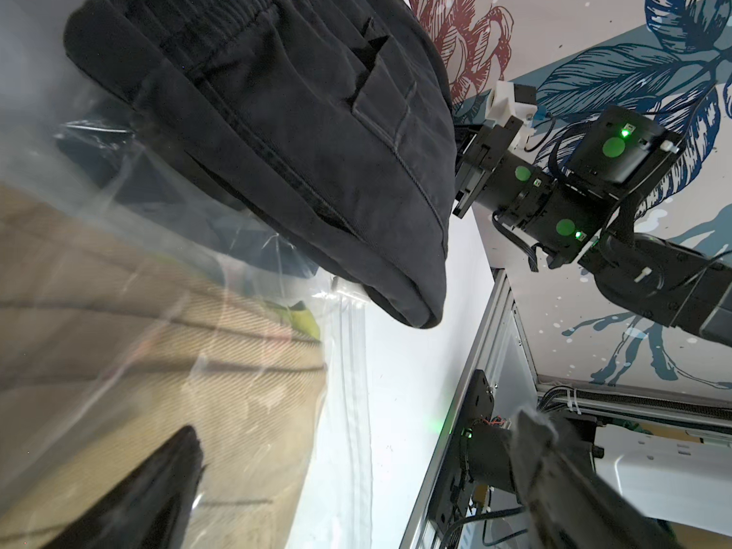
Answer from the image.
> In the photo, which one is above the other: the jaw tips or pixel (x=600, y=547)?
In the photo, the jaw tips are above pixel (x=600, y=547).
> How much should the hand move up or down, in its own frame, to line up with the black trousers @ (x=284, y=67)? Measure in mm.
Shift 92 millimeters up.
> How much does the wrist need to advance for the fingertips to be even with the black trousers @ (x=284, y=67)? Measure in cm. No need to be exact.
Around 10 centimeters forward.
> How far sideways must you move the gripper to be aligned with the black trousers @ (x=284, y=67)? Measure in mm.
Just about 33 millimeters to the left.
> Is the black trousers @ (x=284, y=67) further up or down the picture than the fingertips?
The black trousers @ (x=284, y=67) is further up in the picture.
